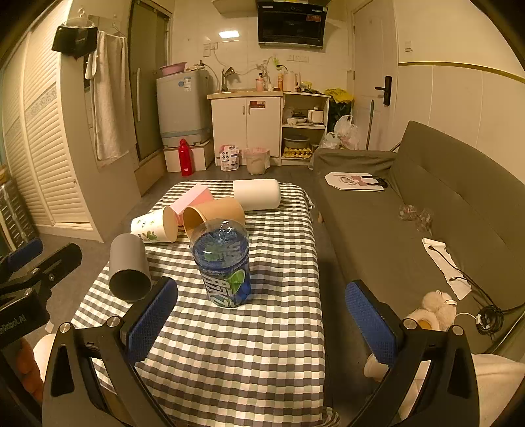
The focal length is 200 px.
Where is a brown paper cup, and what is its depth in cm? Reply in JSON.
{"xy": [226, 208], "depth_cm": 35.0}
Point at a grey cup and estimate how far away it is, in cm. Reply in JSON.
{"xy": [130, 279], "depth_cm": 28.0}
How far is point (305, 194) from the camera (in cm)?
57.4
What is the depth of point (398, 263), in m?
0.579
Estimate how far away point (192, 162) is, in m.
1.997
